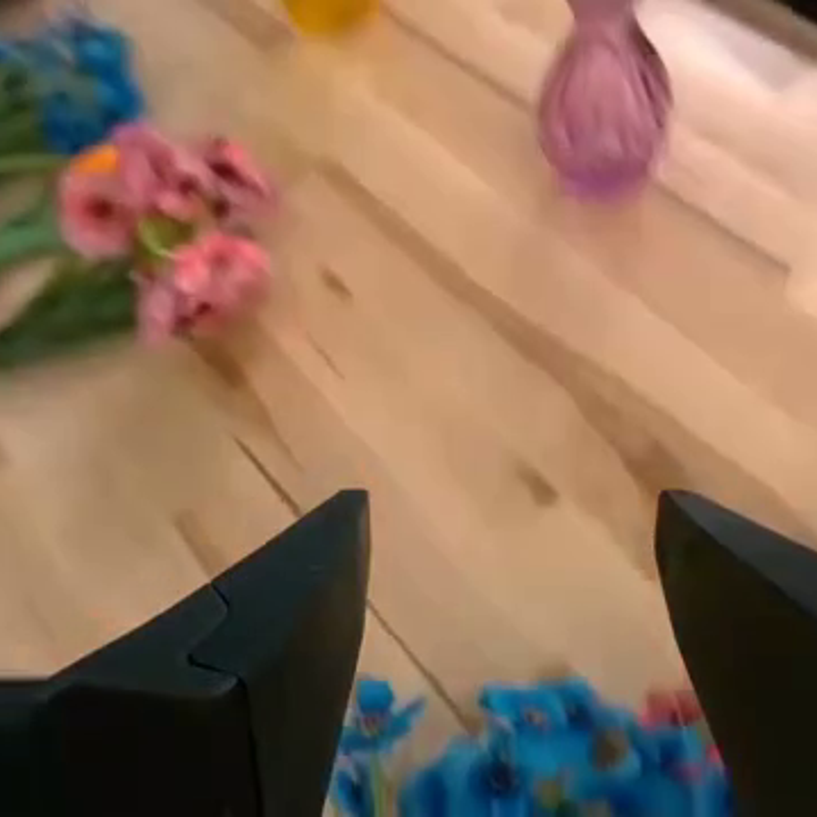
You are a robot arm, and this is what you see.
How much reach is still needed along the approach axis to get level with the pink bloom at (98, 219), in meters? Roughly 0.23 m.
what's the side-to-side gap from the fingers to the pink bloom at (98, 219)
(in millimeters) Left by 166 mm.
